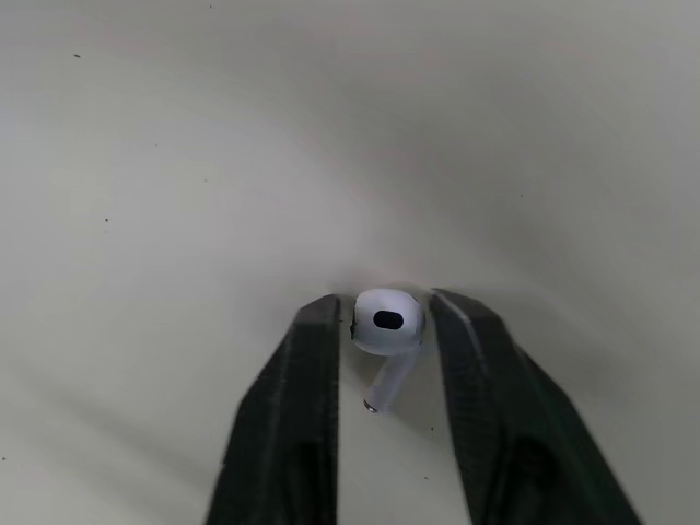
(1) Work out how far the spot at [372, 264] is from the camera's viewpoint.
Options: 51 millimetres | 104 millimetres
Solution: 104 millimetres
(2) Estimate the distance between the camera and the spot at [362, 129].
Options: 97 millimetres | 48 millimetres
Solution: 97 millimetres
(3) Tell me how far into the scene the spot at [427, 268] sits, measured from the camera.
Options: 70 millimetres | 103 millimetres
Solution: 103 millimetres
